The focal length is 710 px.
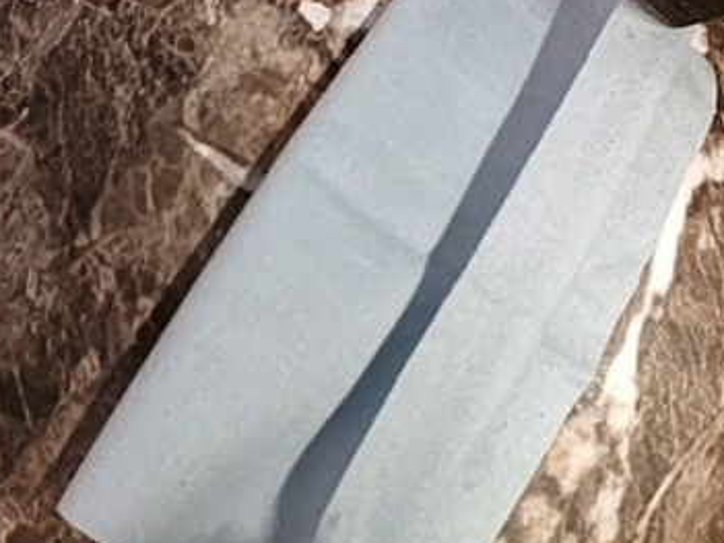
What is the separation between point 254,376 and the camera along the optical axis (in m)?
0.106

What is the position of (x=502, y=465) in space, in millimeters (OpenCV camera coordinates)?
(24, 33, 115)

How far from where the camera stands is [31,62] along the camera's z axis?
0.340ft

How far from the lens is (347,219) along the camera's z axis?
0.111 meters

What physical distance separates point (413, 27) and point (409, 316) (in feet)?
0.161

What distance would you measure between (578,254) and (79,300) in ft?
0.275

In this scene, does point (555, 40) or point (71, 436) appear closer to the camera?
point (71, 436)

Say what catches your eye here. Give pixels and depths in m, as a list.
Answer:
- light blue folded cloth (446, 265): 0.115 m

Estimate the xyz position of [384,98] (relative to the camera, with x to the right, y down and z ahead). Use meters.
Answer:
(0.004, -0.029, 0.115)

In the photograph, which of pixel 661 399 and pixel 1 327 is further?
pixel 661 399

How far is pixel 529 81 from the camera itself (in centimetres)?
12.2

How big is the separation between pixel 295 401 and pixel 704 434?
0.259ft

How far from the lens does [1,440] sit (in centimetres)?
9.7

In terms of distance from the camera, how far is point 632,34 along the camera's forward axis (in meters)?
0.129

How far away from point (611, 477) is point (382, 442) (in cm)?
4.3

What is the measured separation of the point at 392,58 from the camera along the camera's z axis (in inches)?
4.54

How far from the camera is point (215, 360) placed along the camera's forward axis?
104mm
